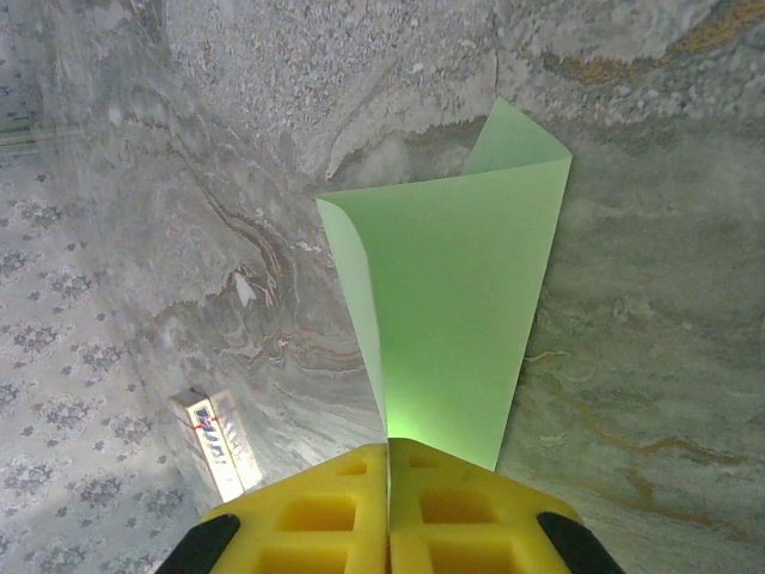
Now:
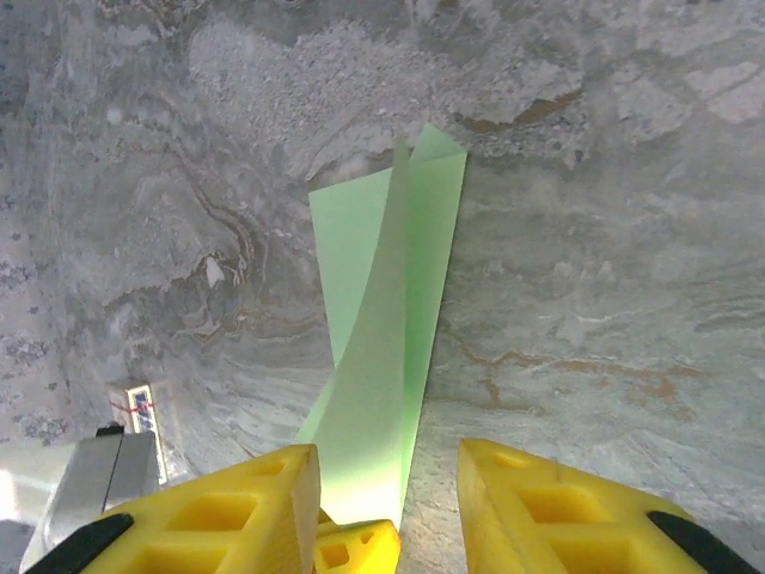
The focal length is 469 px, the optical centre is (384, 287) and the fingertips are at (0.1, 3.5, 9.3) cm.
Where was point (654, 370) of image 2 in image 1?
out of view
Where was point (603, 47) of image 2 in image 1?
out of view
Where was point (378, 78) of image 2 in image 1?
[404, 15]
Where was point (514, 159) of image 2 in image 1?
[669, 125]
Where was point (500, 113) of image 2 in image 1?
[635, 41]
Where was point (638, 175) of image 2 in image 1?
out of view
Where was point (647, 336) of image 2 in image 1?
out of view
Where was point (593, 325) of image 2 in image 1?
out of view
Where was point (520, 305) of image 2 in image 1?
[690, 371]
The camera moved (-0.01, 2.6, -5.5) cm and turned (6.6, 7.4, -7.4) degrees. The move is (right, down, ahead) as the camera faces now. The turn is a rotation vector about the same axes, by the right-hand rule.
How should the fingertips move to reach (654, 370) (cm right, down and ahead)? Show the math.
In image 1: out of view, so can't triangulate
Depth ≈ 11.9 cm
Right of the camera = (x - centre x) × depth / focal length = (654 - 384) × 11.9 / 469 = 6.9 cm
Down from the camera = (y - centre y) × depth / focal length = (370 - 287) × 11.9 / 469 = 2.1 cm
From the fingertips = (right, down, depth) - fingertips = (6.9, 2.1, 11.9) - (0.1, 3.5, 9.3) = (6.8, -1.4, 2.6) cm
Would the fingertips close on that exact spot? no
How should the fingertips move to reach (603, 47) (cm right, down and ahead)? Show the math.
In image 1: out of view, so can't triangulate
Depth ≈ 11.6 cm
Right of the camera = (x - centre x) × depth / focal length = (603 - 384) × 11.6 / 469 = 5.4 cm
Down from the camera = (y - centre y) × depth / focal length = (47 - 287) × 11.6 / 469 = -5.9 cm
From the fingertips = (right, down, depth) - fingertips = (5.4, -5.9, 11.6) - (0.1, 3.5, 9.3) = (5.3, -9.4, 2.3) cm
Would the fingertips close on that exact spot? no
